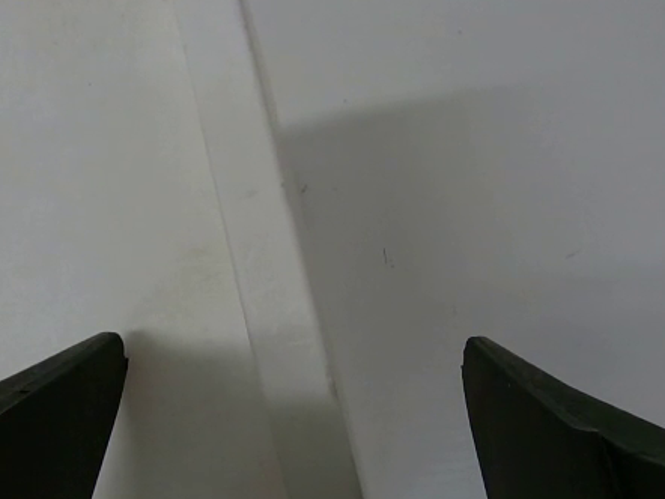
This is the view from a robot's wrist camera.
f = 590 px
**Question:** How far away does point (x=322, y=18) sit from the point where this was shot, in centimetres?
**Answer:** 42.1 cm

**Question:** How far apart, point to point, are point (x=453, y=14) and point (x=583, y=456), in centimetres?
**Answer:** 39.4 cm

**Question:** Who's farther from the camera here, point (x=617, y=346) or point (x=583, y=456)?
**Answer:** Point (x=617, y=346)

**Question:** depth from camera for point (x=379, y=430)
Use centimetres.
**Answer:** 37.8 cm

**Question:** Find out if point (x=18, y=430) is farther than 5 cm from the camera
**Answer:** Yes

